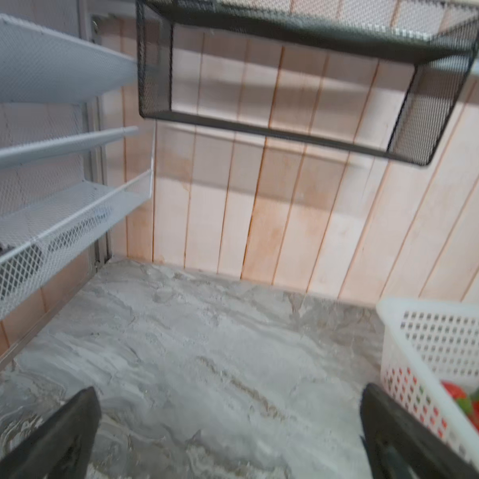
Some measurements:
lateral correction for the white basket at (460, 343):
right
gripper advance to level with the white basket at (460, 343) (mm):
195
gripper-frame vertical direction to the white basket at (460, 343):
down
